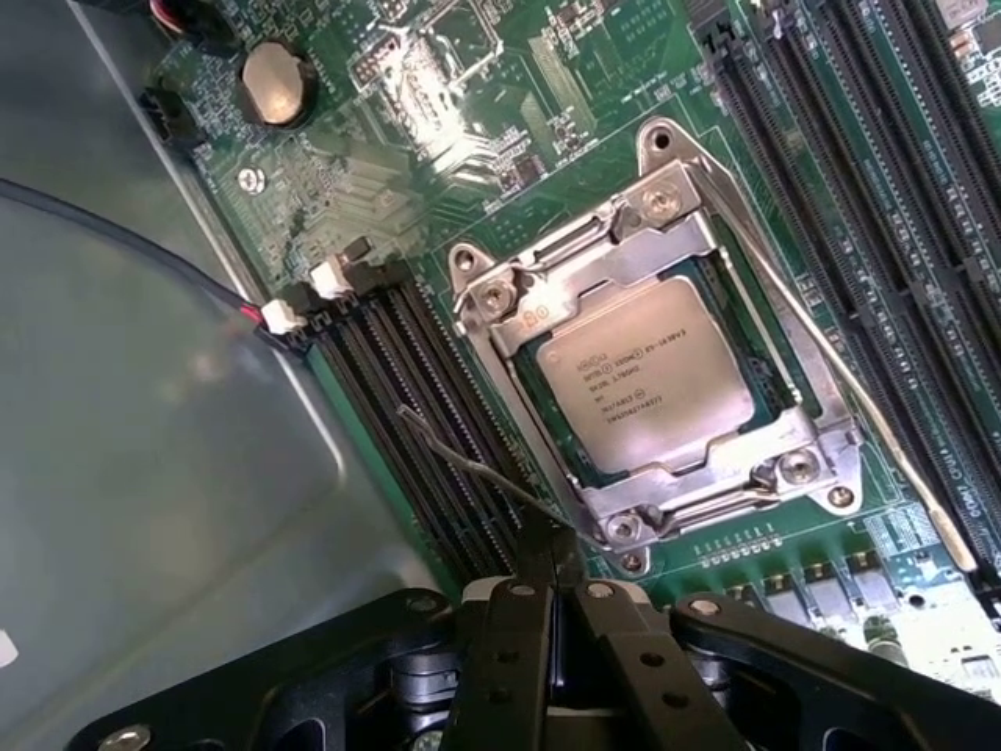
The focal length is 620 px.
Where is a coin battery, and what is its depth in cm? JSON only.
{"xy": [274, 82], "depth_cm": 16.4}
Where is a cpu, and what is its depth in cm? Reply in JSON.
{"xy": [657, 382], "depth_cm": 14.8}
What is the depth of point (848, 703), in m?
0.080
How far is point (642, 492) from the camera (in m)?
0.159
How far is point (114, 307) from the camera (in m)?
0.148
